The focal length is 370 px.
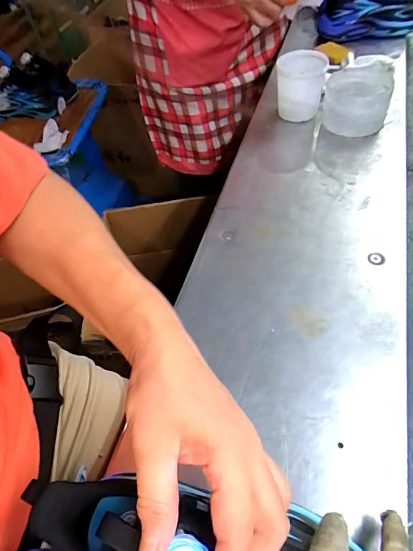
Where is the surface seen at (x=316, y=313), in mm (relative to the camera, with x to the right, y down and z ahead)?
(114, 39, 382)

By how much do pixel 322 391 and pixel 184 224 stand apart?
58.1cm

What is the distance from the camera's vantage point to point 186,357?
211mm

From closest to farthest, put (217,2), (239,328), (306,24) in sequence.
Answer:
(239,328)
(217,2)
(306,24)

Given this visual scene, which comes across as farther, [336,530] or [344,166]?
[344,166]

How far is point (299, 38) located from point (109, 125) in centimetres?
71.9

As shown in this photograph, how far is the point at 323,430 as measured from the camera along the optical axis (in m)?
0.32

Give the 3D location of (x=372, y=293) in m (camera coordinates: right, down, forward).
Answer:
(0.178, 0.019, 0.393)

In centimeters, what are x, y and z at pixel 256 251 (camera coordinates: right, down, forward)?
(6.0, -2.9, 44.3)

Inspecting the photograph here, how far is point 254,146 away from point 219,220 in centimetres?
17.2

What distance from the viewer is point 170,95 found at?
0.84 m

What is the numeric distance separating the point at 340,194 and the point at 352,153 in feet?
0.30

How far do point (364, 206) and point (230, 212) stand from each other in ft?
0.56

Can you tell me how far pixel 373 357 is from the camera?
1.157 feet

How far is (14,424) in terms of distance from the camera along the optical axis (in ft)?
0.99

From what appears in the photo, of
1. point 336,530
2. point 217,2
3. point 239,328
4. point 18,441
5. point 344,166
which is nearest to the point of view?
point 336,530

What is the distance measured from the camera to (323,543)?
0.714 ft

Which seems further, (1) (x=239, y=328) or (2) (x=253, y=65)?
(2) (x=253, y=65)

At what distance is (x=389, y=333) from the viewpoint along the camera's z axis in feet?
1.20

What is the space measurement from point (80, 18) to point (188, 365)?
2018 mm

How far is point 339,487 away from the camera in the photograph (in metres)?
0.29

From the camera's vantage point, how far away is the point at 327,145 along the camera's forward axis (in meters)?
0.55
